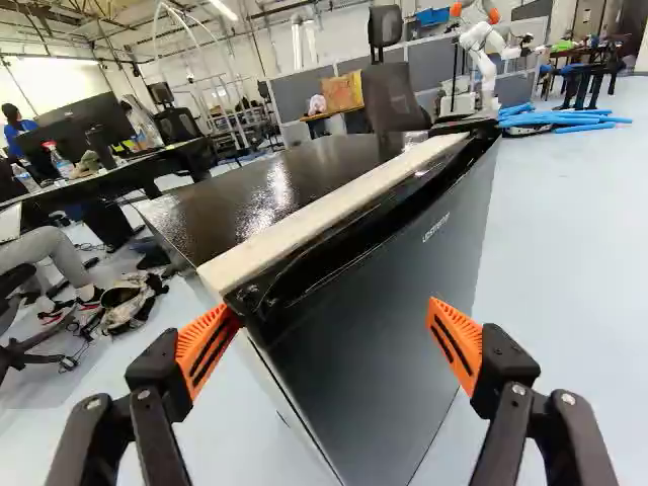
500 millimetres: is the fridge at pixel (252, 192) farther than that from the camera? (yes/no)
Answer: No.
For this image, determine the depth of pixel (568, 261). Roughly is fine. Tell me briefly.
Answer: The depth is 1152 millimetres.
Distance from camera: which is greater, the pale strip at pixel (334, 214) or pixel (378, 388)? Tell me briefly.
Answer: That's pixel (378, 388).
